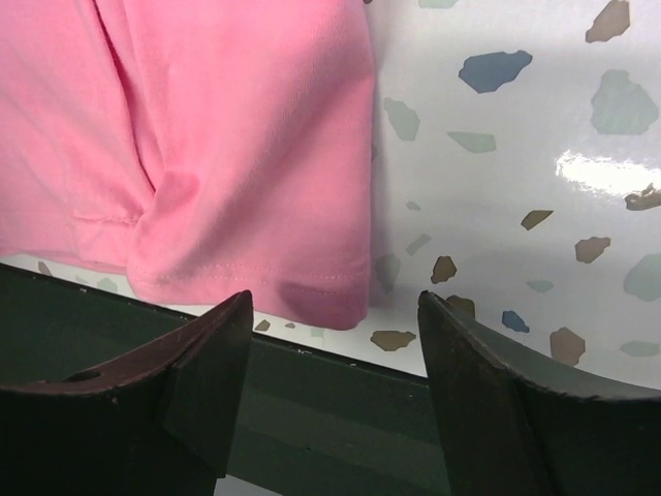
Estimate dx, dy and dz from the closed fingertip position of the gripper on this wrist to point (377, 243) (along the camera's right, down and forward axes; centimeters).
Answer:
(1.6, -2.2, 0.7)

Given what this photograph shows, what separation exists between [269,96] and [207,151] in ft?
0.146

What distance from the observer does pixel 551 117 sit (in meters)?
0.120

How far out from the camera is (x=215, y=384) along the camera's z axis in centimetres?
10.4

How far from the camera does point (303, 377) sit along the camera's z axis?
19.8cm

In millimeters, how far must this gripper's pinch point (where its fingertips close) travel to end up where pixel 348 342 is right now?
40

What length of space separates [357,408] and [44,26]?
0.692ft

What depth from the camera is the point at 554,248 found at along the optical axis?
5.37 inches

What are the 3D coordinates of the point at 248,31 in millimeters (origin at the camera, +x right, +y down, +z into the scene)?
(-30, -73, 132)

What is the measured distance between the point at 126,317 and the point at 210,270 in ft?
0.300

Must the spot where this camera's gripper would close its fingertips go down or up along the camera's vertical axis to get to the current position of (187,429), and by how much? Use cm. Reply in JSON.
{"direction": "down", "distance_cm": 1.9}

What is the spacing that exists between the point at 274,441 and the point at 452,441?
143 mm

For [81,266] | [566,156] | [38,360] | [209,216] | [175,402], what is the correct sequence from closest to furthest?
[175,402] < [566,156] < [209,216] < [81,266] < [38,360]

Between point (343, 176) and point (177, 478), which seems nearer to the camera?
point (177, 478)

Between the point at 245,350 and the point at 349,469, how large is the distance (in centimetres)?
11.6

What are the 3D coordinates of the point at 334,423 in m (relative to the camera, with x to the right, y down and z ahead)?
(-0.002, 0.085, 0.203)

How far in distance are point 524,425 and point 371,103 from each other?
103mm

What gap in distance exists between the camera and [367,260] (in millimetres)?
155

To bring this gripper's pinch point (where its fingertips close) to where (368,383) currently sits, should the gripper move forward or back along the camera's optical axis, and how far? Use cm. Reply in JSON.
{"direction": "forward", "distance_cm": 3.8}

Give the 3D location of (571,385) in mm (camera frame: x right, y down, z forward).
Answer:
(37, 21, 64)

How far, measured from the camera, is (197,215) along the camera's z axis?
152 millimetres

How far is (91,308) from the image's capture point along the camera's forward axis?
0.229 meters

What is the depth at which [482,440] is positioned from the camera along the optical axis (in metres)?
0.085

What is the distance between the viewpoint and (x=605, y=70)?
111mm

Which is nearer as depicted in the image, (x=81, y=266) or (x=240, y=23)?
(x=240, y=23)

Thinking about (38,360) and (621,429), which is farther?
(38,360)

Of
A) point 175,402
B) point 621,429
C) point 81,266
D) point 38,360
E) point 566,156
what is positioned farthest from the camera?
point 38,360
